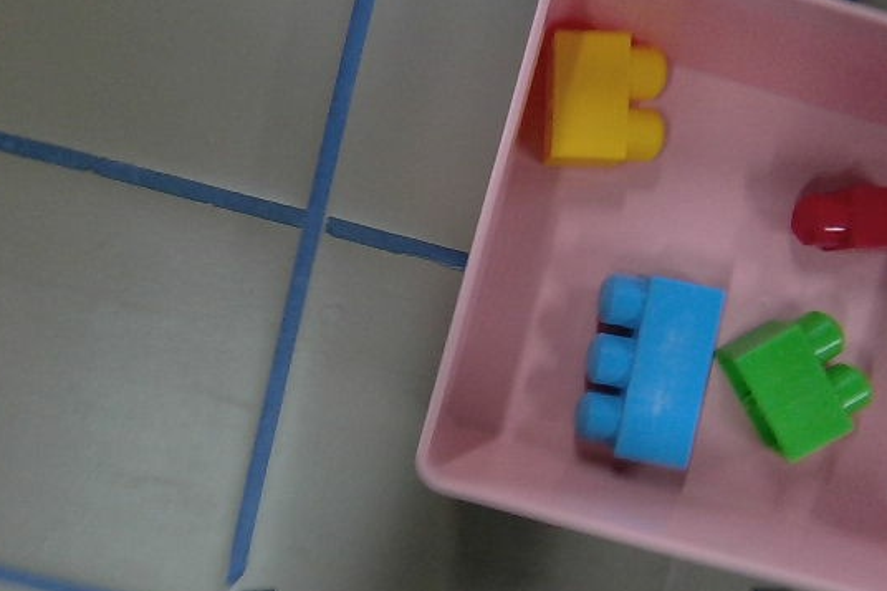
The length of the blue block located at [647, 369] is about 94 mm.
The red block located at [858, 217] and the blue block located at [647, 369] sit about 129 mm from each other.
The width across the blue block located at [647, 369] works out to 61 mm.
